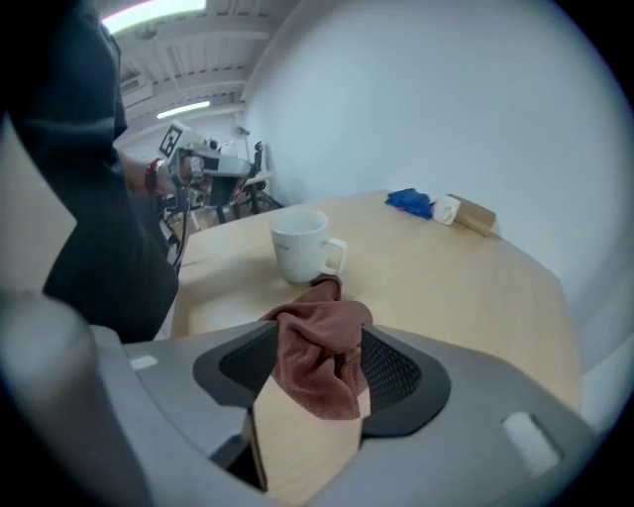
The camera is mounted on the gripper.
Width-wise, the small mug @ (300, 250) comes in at 9 cm.
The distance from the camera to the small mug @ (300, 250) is 21 cm.
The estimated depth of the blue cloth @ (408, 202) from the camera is 52 cm.
